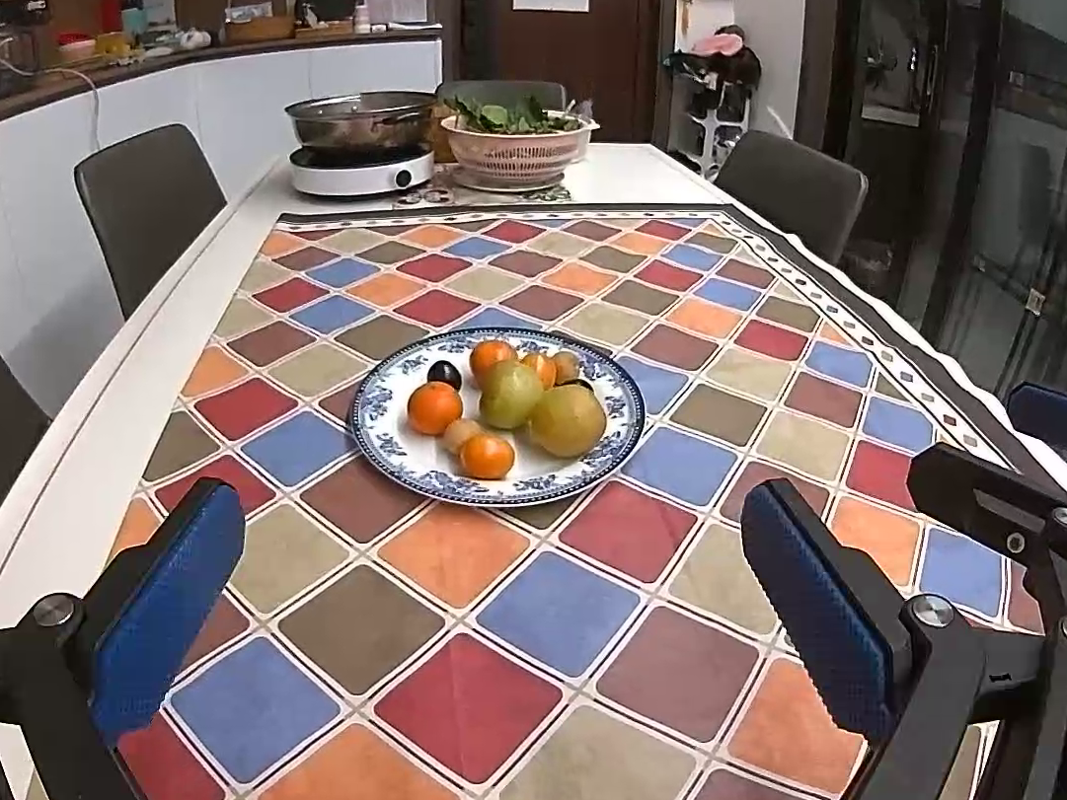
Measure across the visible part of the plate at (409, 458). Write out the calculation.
Physical size ≈ 21.8 cm
Edges: (349, 417), (645, 417)
Size in pixels = 645 - 349 = 296 px
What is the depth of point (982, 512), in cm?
10.1
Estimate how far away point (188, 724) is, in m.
0.22
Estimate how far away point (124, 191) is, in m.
0.86
